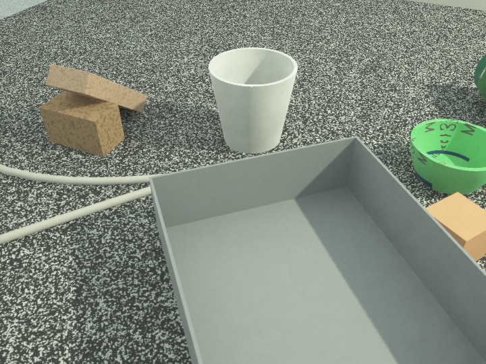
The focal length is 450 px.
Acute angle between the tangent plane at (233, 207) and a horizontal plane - 90 degrees
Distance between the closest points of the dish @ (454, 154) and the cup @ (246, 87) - 0.108 m
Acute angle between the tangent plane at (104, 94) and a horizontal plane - 90 degrees
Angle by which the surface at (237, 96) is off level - 81 degrees
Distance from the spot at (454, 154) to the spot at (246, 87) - 0.200 m
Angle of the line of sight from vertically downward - 51 degrees
